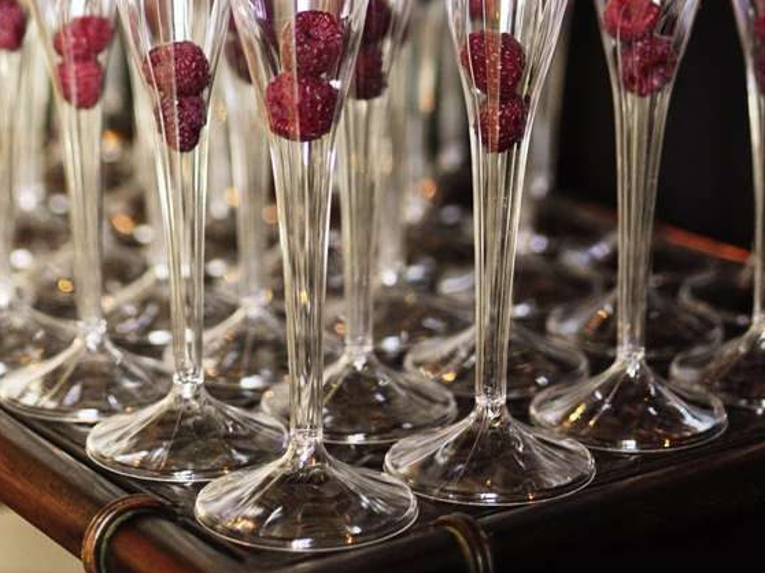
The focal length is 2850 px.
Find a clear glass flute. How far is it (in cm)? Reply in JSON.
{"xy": [300, 100], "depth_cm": 83.0}
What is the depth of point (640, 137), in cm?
92.2
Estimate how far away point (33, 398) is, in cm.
94.1
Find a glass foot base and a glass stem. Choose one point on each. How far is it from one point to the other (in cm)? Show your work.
Glass foot base: at (305, 506), depth ≈ 82.6 cm
Glass stem: at (305, 280), depth ≈ 84.5 cm
Gap in the image plane ≈ 6.3 cm
Depth gap = 84.5 − 82.6 = 1.9 cm
Total distance = √(gap in the image plane² + depth gap²) = √(6.3² + 1.9²) = 6.6 cm
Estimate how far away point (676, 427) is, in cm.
89.9
